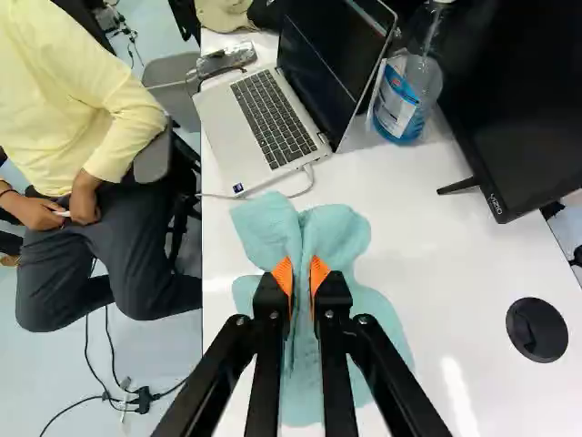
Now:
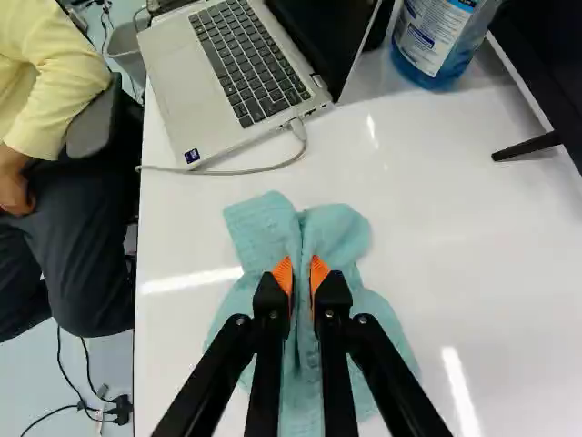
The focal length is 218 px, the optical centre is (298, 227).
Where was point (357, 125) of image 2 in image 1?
[348, 168]
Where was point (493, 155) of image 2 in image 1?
[437, 190]
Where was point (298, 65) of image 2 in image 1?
[309, 126]
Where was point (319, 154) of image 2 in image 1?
[323, 188]
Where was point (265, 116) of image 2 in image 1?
[286, 162]
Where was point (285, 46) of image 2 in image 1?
[300, 112]
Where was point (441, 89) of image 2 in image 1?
[406, 144]
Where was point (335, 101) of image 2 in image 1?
[333, 152]
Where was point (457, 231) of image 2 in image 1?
[411, 240]
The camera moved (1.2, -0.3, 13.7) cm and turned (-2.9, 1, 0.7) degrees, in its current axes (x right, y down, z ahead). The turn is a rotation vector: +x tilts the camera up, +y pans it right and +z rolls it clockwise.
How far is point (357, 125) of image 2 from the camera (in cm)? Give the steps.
Same point in image 1: (348, 168)
Lens distortion: small
With the camera's turn undone = (348, 168) rotated by (2.9, -1, -0.7) degrees = (344, 156)
Disparity in y = 156 - 125 = 31 px
Pixels from centre = 156 - 227 = -71 px
Depth = (focal length * move down - pixels from centre * move ahead) / disparity = (218 * (-0.3) - (-71) * 13.7) / 31 = (-65.4 - (-972.7)) / 31 = 907.3 / 31 = 29.3 cm
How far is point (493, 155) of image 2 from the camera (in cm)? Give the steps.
Same point in image 1: (437, 190)
Lens distortion: small
With the camera's turn undone = (437, 190) rotated by (2.9, -1, -0.7) degrees = (433, 177)
Disparity in x = 433 - 493 = -60 px
Pixels from centre = 433 - 298 = 135 px
Depth = (focal length * move right - pixels from centre * move ahead) / disparity = (218 * 1.2 - 135 * 13.7) / (-60) = (261.6 - 1849.5) / (-60) = -1587.9 / (-60) = 26.5 cm
